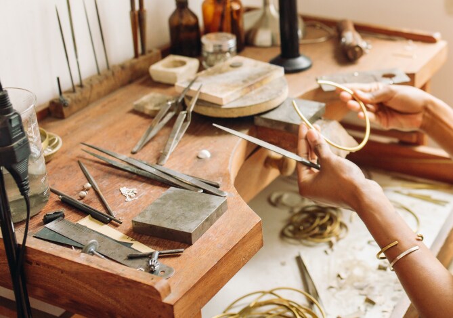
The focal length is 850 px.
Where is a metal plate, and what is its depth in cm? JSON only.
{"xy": [103, 245], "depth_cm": 83.0}
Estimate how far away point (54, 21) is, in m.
1.099
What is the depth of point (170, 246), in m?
0.831
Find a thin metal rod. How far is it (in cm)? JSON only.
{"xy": [65, 49], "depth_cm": 109.9}
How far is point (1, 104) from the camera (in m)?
0.759
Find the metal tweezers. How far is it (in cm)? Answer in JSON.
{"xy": [159, 172], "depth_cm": 93.7}
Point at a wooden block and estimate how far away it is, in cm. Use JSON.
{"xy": [103, 85], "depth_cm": 114.4}
